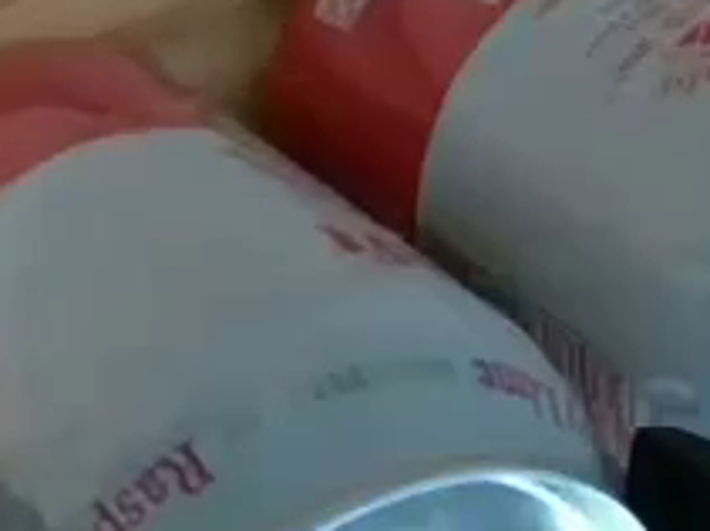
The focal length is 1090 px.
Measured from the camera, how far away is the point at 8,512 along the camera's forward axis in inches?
3.41

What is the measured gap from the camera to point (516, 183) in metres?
0.136

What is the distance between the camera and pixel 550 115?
13.5cm

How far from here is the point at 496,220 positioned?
0.139 metres

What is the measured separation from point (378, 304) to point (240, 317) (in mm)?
12

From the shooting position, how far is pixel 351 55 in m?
0.170

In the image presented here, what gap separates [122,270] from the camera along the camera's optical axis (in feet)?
0.332

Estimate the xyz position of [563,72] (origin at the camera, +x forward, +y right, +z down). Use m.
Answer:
(0.137, 0.024, -0.023)

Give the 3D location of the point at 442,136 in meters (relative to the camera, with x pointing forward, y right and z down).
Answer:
(0.149, 0.011, -0.017)

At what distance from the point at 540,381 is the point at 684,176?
0.032 m

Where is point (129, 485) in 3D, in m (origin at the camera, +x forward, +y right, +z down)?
(0.082, -0.018, 0.017)

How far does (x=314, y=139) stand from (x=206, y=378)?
0.096 m

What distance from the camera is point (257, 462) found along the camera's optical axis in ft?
0.267

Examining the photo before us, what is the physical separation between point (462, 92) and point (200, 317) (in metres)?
0.067

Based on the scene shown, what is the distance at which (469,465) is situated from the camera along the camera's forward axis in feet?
0.275

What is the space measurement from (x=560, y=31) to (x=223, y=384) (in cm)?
7.6

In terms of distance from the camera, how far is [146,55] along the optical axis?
183 mm

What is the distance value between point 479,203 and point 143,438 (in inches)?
2.74
